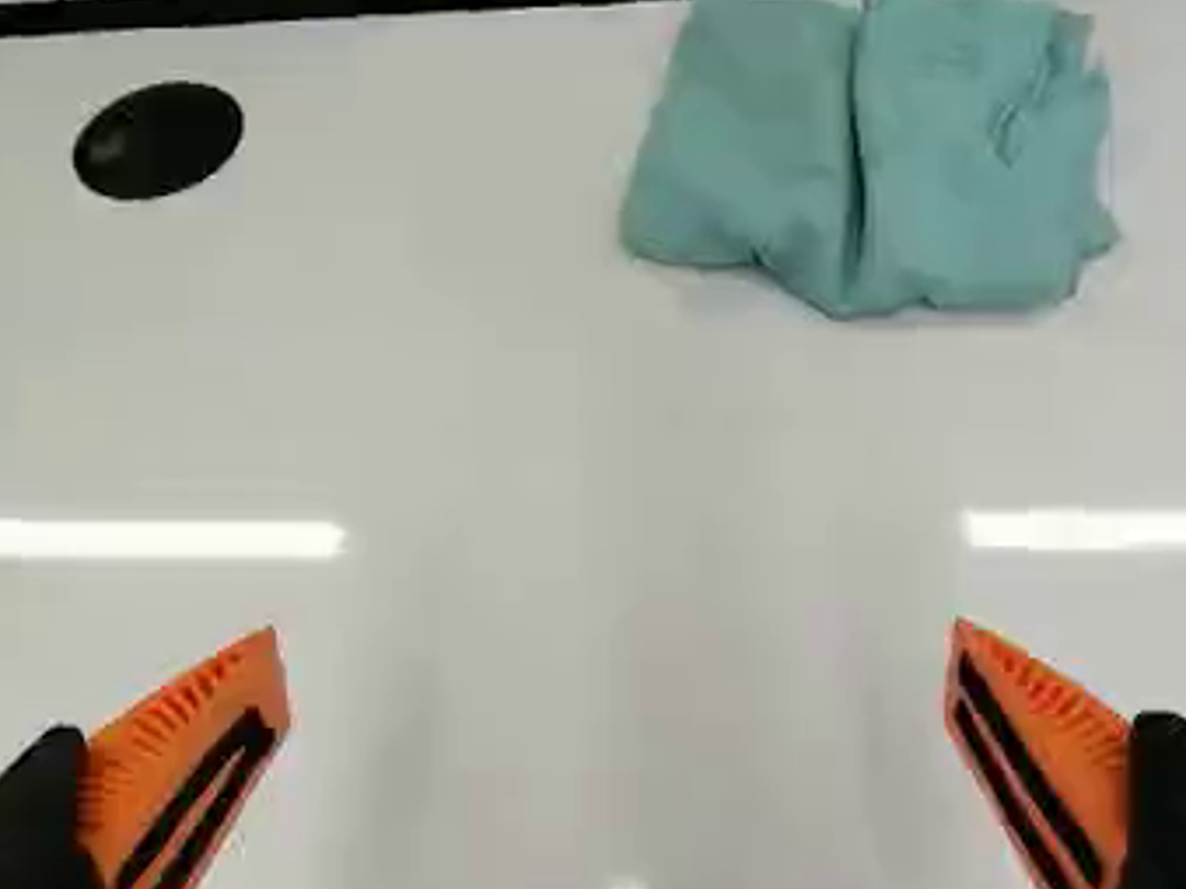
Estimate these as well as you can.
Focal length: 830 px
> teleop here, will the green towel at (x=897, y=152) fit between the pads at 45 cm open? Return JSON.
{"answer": true}
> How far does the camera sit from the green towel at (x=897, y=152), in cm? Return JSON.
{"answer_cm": 37.8}
